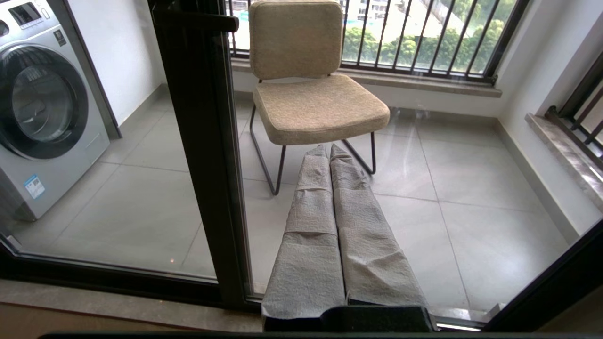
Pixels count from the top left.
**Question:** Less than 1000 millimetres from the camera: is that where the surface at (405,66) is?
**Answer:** No.

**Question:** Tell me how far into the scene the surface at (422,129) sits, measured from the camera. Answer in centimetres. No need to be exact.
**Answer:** 212

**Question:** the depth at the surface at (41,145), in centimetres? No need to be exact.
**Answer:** 133

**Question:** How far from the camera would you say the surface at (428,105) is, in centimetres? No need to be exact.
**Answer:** 219

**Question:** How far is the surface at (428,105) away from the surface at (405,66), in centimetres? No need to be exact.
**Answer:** 32

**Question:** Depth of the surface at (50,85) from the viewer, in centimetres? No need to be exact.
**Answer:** 135

